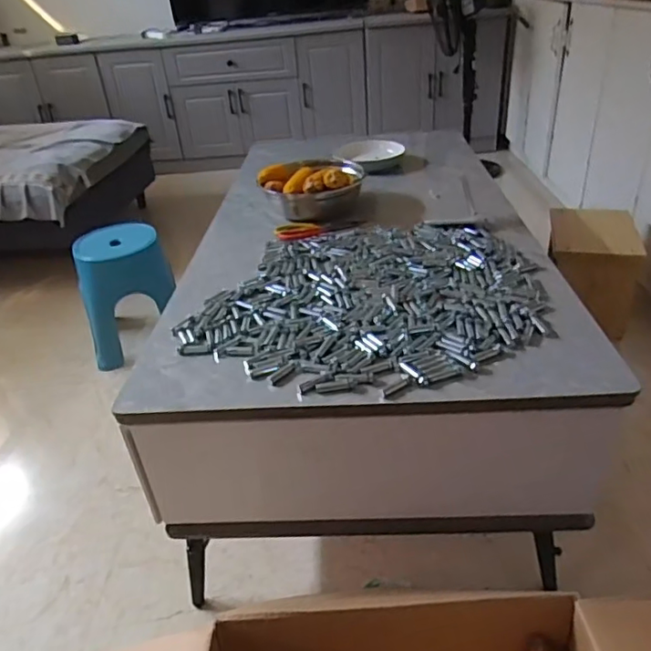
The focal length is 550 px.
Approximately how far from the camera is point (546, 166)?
2.511 m

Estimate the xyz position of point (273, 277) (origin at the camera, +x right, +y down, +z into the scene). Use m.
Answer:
(-0.098, -0.090, 1.037)

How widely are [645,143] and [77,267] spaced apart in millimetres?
1723

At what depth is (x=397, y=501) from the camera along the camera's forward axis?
1.009 meters

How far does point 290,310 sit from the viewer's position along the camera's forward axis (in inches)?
36.43

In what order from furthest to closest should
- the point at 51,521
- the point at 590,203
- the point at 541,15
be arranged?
1. the point at 541,15
2. the point at 590,203
3. the point at 51,521

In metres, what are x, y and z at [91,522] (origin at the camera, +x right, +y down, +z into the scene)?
(-0.508, 0.429, 1.204)

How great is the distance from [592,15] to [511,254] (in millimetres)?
1488

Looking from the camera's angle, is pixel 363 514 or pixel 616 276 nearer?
pixel 363 514

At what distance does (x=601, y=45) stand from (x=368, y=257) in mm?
1475

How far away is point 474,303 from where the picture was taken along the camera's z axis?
0.899 metres

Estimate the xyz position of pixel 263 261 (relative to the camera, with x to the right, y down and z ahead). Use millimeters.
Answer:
(-124, -127, 1099)

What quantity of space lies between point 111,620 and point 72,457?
1.630ft

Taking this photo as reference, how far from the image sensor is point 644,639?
600 mm

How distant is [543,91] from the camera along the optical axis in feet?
8.070

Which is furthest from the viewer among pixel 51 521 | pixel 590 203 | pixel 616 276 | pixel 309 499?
pixel 590 203

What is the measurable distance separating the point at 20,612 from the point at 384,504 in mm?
709

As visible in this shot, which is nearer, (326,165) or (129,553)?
(129,553)

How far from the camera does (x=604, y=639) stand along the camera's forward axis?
2.016 ft

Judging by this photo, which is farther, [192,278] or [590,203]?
[590,203]

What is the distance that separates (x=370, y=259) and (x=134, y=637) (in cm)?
79.7

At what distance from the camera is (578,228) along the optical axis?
1580 millimetres

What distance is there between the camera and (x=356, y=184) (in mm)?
1304
